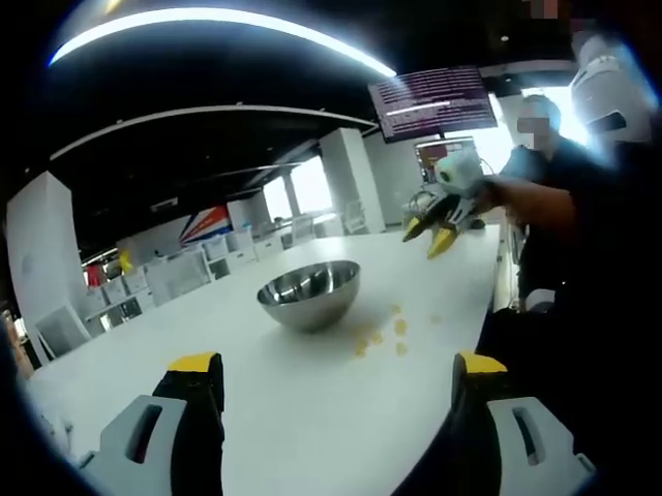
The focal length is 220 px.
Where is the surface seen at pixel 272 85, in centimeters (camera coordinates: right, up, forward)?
(-88.5, 227.9, 224.3)

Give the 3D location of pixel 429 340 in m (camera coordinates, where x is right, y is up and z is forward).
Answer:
(0.130, -0.124, 0.273)

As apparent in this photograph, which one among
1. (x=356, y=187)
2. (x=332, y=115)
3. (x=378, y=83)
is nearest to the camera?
(x=378, y=83)

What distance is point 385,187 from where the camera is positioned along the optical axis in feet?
15.93

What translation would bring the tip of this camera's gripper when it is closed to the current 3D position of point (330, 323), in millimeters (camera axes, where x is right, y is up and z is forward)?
(-10, -74, 243)

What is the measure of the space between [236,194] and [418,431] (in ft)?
22.25

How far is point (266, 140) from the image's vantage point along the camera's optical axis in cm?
391.3

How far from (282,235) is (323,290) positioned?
8.416 ft

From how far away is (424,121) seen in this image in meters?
0.84

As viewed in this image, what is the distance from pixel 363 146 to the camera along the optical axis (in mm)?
4560

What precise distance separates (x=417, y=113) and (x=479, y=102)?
1.098 feet

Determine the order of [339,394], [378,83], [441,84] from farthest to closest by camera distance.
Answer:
[378,83] > [441,84] > [339,394]

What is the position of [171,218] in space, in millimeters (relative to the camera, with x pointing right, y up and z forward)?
(-5299, 1084, 5446)

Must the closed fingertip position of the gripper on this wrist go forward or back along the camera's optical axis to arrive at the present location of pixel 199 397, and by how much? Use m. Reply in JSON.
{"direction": "back", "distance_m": 0.066}

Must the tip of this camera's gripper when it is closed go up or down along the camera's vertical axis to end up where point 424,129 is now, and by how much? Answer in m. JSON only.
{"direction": "up", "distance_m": 0.631}

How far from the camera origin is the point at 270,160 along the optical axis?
203.60 inches

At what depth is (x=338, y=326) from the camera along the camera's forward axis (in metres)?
0.39

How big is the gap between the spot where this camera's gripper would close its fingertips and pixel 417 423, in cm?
14.5

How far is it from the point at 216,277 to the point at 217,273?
0.05 metres

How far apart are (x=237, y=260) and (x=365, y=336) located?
7.902 feet

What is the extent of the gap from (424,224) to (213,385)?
0.39 metres

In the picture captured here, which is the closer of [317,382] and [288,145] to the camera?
[317,382]

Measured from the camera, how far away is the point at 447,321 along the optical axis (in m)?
0.30

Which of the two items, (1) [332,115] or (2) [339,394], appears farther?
(1) [332,115]

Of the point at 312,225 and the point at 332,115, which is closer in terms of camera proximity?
the point at 312,225

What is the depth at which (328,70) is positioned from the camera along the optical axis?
2.24 m

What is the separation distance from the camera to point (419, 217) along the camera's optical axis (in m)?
0.39
